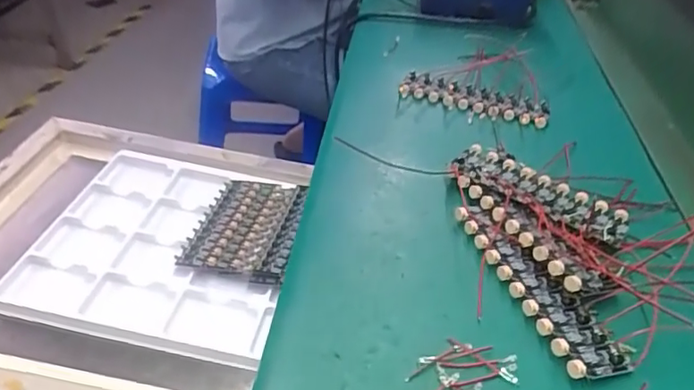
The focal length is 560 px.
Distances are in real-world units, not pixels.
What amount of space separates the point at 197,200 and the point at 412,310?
1.393ft

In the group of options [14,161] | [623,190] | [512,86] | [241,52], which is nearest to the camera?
[623,190]

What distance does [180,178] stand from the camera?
747mm

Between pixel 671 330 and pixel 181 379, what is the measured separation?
411mm

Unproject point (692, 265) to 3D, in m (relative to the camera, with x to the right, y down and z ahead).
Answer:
(0.249, 0.051, 0.403)

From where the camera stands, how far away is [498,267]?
1.260ft

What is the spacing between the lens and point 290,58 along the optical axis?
106.1cm

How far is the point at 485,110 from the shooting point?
0.562 metres

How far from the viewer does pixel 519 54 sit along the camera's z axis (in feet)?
1.963

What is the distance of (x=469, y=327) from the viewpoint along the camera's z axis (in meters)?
0.351

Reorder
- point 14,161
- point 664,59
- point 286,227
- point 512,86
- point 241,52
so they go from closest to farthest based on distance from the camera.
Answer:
1. point 512,86
2. point 286,227
3. point 14,161
4. point 664,59
5. point 241,52

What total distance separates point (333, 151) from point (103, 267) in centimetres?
31.8

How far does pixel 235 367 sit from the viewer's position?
0.542 meters

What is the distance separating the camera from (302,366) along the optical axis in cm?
32.8

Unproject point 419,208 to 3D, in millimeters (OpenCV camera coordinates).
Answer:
(57, 11, 440)

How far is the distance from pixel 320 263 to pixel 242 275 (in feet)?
0.801

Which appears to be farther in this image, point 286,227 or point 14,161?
point 14,161

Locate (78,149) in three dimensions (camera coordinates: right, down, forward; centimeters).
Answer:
(-36.9, -6.2, 76.7)

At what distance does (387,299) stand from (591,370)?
0.128 meters

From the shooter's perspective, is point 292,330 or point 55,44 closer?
point 292,330

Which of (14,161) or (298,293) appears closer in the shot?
(298,293)

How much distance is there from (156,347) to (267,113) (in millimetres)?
807

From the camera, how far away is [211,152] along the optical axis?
783 millimetres
